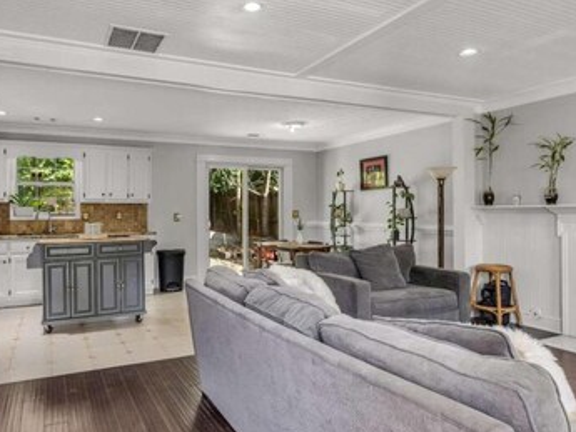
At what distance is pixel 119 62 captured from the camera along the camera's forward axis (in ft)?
11.4

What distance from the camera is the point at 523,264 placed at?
17.0 feet

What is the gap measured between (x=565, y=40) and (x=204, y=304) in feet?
10.9

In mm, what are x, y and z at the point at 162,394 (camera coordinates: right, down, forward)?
(-894, 1254, 3143)

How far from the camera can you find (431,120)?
6115 millimetres

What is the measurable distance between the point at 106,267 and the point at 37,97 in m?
1.99

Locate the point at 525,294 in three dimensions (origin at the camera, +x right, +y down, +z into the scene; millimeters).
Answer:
(2513, 839, 5196)

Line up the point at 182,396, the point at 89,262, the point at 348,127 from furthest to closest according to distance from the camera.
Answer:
1. the point at 348,127
2. the point at 89,262
3. the point at 182,396

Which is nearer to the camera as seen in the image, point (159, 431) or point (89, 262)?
point (159, 431)

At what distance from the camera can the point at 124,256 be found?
4958 mm

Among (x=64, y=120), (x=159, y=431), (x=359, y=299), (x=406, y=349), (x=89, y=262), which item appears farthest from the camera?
(x=64, y=120)

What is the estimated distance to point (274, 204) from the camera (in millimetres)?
8324

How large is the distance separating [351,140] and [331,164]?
721 mm

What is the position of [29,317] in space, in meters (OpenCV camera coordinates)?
(-3.17, 1.24, 5.27)

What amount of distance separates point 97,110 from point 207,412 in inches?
156

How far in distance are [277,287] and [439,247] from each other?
151 inches

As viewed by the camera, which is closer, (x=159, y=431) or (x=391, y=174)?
(x=159, y=431)

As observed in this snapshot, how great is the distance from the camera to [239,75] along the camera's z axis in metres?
4.06

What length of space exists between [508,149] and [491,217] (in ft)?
2.60

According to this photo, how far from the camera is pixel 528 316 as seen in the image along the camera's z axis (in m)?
5.18

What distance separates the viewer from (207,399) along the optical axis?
10.1 feet

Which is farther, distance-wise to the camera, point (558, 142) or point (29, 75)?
point (558, 142)

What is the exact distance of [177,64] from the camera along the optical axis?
12.2 ft
